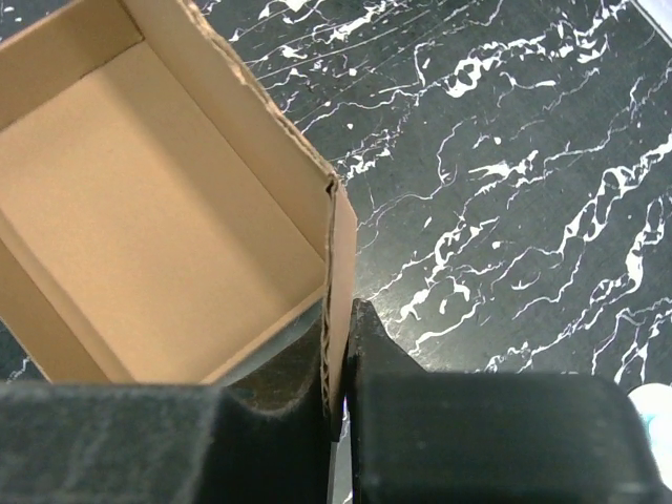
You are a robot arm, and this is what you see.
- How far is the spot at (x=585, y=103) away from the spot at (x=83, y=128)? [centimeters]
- 42 centimeters
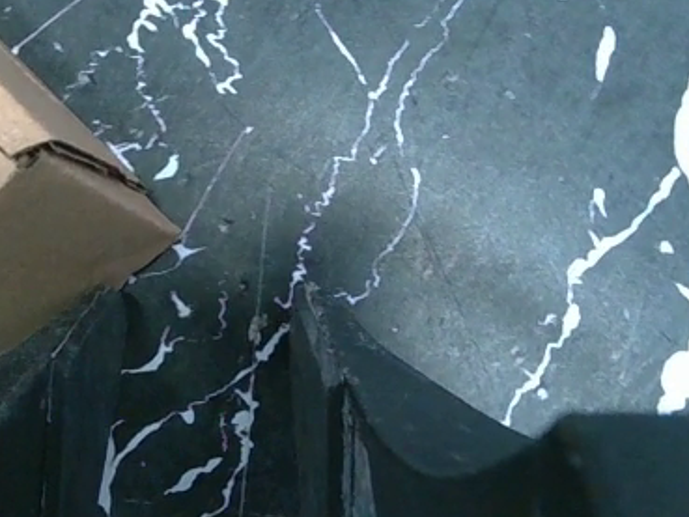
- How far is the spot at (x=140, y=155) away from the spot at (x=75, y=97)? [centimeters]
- 2 centimeters
